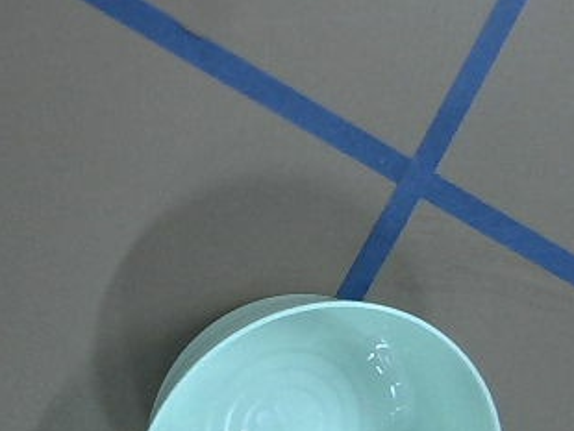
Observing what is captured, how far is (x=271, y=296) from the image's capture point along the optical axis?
296 millimetres

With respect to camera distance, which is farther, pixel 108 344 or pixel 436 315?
pixel 436 315

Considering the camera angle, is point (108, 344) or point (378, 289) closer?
point (108, 344)

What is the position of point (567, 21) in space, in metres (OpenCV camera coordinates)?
(0.098, -0.068, 0.303)

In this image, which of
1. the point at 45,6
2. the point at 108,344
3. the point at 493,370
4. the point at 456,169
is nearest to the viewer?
the point at 45,6

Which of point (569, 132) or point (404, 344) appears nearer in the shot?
point (404, 344)

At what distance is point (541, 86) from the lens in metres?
0.306

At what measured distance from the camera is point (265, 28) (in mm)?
275

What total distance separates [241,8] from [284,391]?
0.130m

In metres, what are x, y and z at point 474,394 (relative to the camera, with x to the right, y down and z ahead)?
(0.058, 0.055, 0.276)

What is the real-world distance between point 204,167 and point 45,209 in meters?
0.053

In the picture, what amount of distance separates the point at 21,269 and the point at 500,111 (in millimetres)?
171

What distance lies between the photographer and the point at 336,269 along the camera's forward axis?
0.982ft

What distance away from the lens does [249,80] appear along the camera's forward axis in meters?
0.277

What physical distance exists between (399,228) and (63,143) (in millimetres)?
118

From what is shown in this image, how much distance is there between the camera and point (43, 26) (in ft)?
0.842

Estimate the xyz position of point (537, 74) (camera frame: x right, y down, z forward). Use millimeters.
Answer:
(88, -49, 304)

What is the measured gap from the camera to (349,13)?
0.924ft

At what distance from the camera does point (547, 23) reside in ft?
0.988

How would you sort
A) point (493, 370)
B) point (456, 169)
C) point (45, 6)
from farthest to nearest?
point (493, 370), point (456, 169), point (45, 6)

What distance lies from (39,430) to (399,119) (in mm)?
158

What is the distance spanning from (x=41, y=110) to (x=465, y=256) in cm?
15.5

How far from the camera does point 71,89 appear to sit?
0.862 feet
